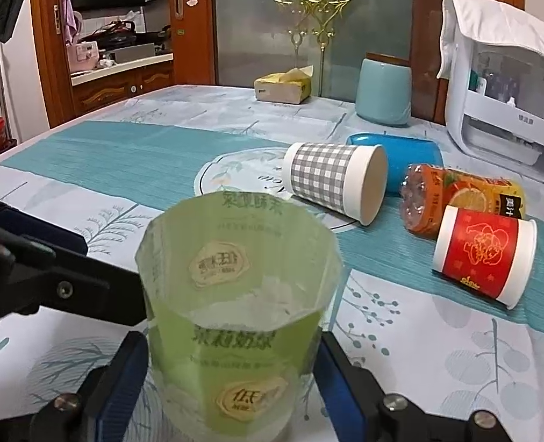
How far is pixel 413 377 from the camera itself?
0.166 metres

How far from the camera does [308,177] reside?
11.56 inches

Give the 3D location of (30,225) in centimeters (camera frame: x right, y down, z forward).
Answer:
(-11.9, -0.1, 13.2)

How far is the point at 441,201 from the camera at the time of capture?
256mm

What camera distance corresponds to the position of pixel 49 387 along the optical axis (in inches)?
5.41

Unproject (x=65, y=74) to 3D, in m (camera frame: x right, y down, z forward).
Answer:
(-0.854, -0.661, 1.111)

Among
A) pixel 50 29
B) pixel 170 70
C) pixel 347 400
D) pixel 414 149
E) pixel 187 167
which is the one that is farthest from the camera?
pixel 170 70

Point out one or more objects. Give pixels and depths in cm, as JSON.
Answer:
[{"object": "orange bottle", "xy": [454, 197], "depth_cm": 25.7}, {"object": "desk", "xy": [497, 364], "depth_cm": 16.9}, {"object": "grey checked cup", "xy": [333, 184], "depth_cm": 27.7}, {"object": "red cup", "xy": [484, 257], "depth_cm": 19.9}]

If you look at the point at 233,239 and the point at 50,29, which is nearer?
the point at 233,239

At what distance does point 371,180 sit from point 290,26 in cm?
66.7

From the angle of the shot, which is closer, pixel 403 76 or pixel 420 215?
pixel 420 215

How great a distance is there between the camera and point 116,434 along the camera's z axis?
2.60 inches

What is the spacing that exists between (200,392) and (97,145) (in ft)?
1.584

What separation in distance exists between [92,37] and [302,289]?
1.969m

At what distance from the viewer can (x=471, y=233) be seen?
0.208 meters

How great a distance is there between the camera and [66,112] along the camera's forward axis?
1.184m

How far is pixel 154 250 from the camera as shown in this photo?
0.094 m

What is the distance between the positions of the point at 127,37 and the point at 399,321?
1.990m
